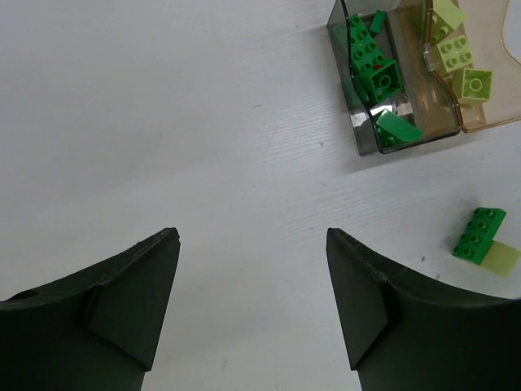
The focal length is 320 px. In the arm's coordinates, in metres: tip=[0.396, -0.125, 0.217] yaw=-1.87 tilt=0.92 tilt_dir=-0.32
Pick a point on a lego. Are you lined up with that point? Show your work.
Lego: pixel (473, 248)
Going straight down, the gripper lands at: (251, 221)
Offset right in the image: about 0.234 m
Offset up in the image: about -0.029 m
Image right, in the arm's axes = (cos(yaw), sin(yaw)) = (cos(-1.87), sin(-1.87)) = (-0.295, -0.956)
Image up, in the arm's axes = (-sin(yaw), cos(yaw)) = (0.956, -0.295)
Move = offset right * image right + offset up * image up = 0.234 * (-0.295, -0.956) + (-0.029) * (0.956, -0.295) = (-0.097, -0.215) m
Goal = tip + move = (0.396, -0.125) + (-0.097, -0.215) = (0.299, -0.340) m
Distance to move = sqrt((-0.097)^2 + (-0.215)^2) = 0.236 m
Lined up (within 0.02 m)? 0.236 >= 0.02, so no
